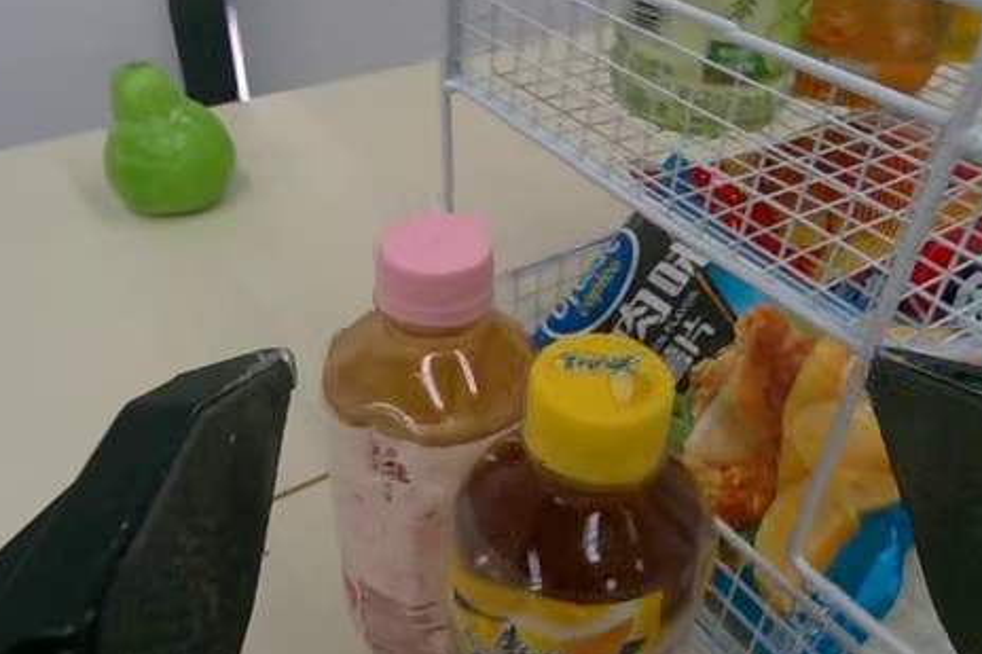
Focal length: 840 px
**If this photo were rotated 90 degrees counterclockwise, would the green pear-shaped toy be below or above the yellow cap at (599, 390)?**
Below.

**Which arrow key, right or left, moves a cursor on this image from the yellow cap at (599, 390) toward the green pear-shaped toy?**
Left.

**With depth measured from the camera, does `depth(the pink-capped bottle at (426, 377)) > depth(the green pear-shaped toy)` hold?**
No.

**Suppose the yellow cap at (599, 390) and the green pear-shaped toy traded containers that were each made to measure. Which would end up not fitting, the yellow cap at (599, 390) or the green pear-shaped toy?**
The green pear-shaped toy.

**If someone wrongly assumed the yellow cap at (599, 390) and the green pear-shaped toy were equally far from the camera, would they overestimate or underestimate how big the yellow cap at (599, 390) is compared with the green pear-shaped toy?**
Overestimate.

